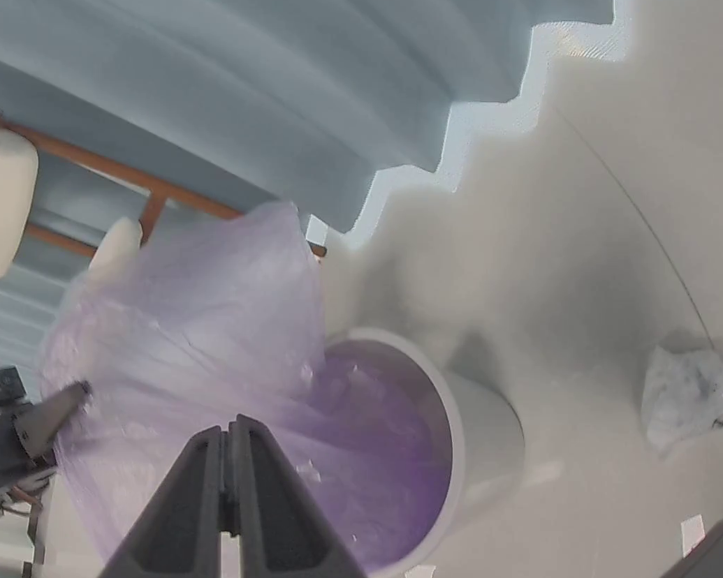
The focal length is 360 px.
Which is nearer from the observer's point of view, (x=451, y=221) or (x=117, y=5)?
(x=117, y=5)

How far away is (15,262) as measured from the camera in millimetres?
614

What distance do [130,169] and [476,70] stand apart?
0.57 metres

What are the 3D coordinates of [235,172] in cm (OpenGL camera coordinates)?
(-19.8, 19.0, -54.3)

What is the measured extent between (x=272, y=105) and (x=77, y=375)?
20.52 inches

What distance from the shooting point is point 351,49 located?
453mm

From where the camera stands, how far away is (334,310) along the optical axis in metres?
0.73

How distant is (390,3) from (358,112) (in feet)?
0.52

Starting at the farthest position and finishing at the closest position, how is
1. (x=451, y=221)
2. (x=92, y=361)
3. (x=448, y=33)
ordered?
(x=451, y=221) > (x=448, y=33) > (x=92, y=361)

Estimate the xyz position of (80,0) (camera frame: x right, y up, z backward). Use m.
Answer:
(-0.357, 0.405, -0.299)

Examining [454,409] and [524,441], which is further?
[524,441]

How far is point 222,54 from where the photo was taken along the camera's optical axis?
1.407 feet

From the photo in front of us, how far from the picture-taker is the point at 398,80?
52.1 cm

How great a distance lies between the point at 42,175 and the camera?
1.696 feet

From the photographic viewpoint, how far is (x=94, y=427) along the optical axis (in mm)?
167

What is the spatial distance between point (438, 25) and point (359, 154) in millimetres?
295

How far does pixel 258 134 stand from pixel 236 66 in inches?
4.67

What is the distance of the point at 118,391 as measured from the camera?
0.554ft

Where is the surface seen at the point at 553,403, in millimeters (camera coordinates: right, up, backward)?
(236, -137, -431)

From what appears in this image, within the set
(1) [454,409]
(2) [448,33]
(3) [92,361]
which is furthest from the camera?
(2) [448,33]

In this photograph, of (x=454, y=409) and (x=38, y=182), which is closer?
(x=454, y=409)

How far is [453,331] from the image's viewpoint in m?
0.55

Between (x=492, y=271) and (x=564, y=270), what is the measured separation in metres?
0.10
